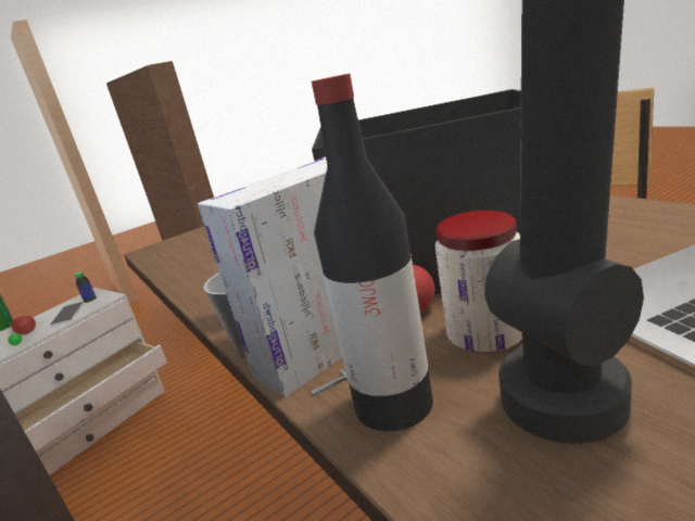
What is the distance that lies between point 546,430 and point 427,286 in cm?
23.9

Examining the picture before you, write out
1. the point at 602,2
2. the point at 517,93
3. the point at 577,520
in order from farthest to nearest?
the point at 517,93
the point at 577,520
the point at 602,2

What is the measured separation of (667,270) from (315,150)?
439mm

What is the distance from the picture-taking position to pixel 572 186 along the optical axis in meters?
0.332

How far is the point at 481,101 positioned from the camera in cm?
75.3

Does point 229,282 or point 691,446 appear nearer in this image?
point 691,446

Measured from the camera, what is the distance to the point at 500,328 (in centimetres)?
50.2

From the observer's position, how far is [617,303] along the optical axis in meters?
0.357

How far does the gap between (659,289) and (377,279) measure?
36.3 centimetres

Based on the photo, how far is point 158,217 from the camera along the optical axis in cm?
272.2

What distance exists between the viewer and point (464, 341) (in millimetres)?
521

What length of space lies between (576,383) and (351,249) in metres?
0.207

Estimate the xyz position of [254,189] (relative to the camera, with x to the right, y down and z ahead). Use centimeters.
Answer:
(-9.2, -7.1, 49.1)

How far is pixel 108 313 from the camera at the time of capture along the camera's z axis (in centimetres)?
180.3

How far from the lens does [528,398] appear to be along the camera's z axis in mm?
396

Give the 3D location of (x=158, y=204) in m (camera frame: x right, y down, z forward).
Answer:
(-0.998, -0.294, 2.595)

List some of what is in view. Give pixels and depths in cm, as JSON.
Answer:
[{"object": "box", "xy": [276, 275], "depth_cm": 48.3}, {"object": "jar", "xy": [466, 278], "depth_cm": 48.6}, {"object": "bottle", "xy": [368, 272], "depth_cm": 38.2}]

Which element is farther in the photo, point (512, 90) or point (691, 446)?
point (512, 90)
